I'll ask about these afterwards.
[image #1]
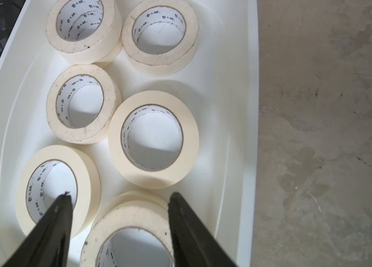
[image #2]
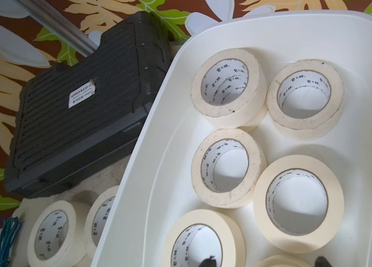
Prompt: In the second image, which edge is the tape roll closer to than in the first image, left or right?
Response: right

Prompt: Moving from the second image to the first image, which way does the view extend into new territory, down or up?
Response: down

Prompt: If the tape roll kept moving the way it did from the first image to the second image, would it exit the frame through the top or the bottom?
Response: the bottom

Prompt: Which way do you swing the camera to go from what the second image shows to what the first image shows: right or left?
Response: right

